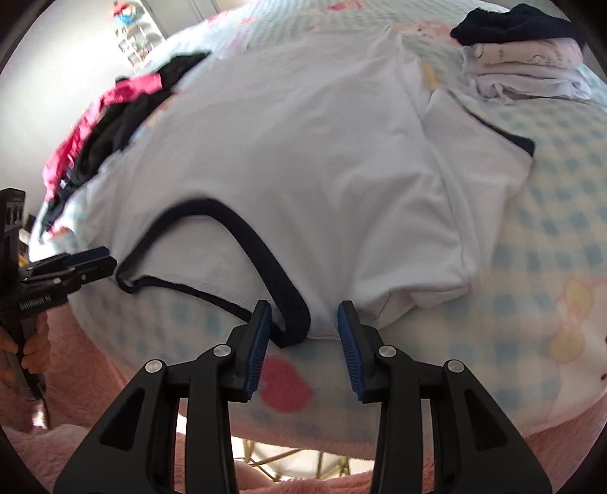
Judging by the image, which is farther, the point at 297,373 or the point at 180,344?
the point at 180,344

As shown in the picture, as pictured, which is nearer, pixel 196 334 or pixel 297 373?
pixel 297 373

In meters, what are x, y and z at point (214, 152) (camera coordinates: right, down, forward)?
(-0.069, -0.076, 0.165)

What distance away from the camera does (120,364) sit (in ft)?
0.46

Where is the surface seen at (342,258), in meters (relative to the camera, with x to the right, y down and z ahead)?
(0.020, 0.005, 0.115)

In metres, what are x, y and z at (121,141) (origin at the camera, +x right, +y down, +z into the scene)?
(-0.319, -0.189, 0.287)

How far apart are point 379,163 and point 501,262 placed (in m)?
0.09

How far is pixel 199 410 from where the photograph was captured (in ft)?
0.16

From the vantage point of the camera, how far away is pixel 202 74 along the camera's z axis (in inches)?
13.36

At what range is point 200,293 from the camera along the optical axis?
0.431 feet

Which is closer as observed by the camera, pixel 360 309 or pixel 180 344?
pixel 360 309

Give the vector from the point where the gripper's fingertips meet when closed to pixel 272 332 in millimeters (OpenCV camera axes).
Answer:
(-16, 6, -18)

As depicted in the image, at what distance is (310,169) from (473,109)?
0.579ft

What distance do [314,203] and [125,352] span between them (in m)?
0.19

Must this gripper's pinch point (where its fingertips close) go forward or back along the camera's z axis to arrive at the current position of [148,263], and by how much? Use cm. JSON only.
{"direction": "forward", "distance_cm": 2.6}

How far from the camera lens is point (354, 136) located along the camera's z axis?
13.9 cm

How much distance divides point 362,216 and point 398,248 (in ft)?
0.08

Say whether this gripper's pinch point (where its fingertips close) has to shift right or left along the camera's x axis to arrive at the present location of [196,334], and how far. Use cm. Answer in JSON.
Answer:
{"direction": "left", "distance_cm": 6.6}

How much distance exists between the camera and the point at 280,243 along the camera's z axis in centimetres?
12.4

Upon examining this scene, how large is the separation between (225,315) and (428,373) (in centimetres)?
10.7

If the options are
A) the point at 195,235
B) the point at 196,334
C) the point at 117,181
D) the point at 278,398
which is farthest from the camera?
the point at 117,181

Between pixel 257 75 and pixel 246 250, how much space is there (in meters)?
0.27

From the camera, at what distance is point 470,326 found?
3.45 inches

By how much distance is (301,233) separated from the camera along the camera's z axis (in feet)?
0.40

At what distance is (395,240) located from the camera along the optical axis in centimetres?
10.9

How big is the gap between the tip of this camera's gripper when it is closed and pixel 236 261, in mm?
49

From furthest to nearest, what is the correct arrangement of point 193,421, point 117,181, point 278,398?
point 117,181 > point 278,398 > point 193,421
